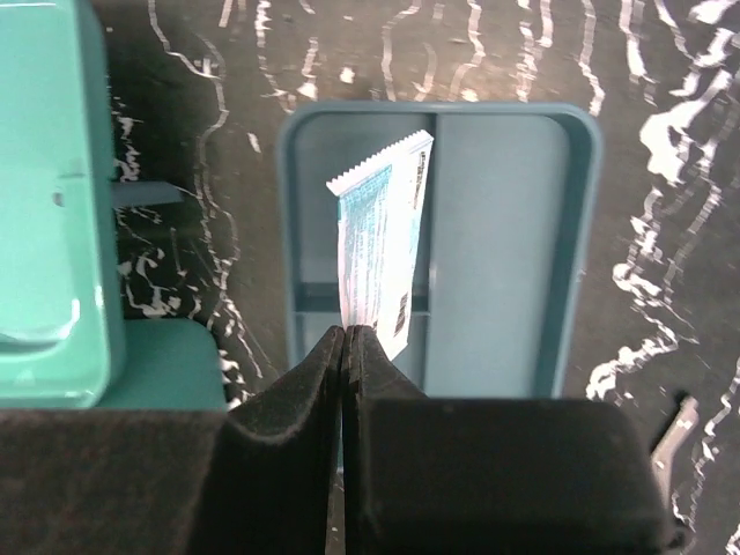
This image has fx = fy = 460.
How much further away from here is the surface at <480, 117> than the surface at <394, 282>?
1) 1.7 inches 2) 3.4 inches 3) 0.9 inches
2) 3.4 inches
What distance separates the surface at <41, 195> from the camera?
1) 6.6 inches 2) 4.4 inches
1) 6.6 inches
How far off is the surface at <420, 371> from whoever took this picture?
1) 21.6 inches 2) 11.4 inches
2) 11.4 inches
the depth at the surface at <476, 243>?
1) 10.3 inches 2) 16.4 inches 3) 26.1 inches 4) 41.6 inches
1) 10.3 inches
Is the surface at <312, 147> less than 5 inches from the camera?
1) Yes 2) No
2) No
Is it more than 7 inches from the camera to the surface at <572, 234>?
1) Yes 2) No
1) Yes
